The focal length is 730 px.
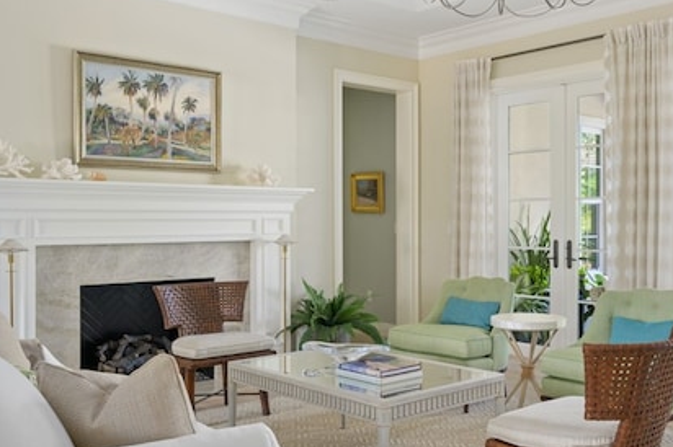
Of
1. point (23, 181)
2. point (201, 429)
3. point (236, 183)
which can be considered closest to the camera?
point (201, 429)

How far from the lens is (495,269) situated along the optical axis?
21.3 ft

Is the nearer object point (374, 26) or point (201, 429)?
point (201, 429)

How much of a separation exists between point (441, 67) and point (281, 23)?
179 cm

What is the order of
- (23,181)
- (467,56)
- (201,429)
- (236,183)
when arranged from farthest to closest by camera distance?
(467,56)
(236,183)
(23,181)
(201,429)

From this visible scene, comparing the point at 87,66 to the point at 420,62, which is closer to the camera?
the point at 87,66

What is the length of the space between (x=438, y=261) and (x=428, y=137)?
47.6 inches

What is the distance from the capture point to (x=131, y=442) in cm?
193

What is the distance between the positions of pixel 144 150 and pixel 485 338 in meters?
2.68

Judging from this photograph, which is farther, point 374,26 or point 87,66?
point 374,26

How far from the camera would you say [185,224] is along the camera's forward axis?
5.33 m

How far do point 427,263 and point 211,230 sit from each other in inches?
96.0

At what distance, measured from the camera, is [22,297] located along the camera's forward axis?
4.62 m

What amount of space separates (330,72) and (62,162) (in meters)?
2.64

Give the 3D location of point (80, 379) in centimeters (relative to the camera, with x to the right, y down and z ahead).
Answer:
(-68, 42, 201)

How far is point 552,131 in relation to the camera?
608 centimetres

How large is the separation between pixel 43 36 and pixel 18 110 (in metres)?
0.50

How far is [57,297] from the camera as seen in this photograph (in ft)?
16.0

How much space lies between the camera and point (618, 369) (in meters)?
2.30

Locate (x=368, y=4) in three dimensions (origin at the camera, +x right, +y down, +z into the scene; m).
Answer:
(0.26, -1.78, 5.92)

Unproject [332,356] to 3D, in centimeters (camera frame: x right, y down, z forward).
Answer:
(-2, 72, 397)

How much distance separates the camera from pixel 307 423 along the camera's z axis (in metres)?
4.40

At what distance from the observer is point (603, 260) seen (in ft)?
18.7
